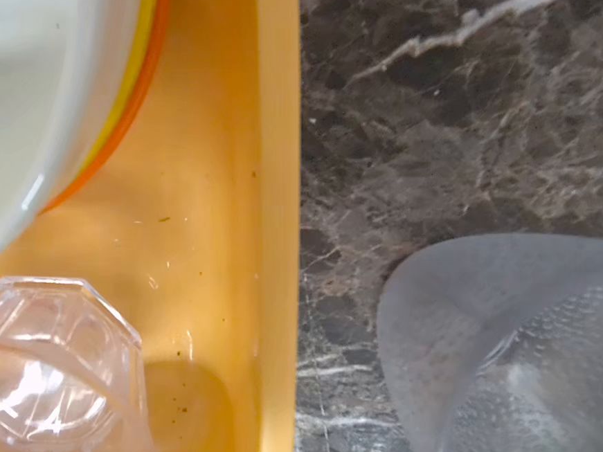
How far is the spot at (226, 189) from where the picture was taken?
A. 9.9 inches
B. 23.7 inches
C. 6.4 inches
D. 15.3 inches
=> C
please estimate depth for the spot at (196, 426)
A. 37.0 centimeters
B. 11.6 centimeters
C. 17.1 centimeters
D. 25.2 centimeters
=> C
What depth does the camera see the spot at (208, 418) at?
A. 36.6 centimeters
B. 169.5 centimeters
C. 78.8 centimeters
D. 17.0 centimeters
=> D
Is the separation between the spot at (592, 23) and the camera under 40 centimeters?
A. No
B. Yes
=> B
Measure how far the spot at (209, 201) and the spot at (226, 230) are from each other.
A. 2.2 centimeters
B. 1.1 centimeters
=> B
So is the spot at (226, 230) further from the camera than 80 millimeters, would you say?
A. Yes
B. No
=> A
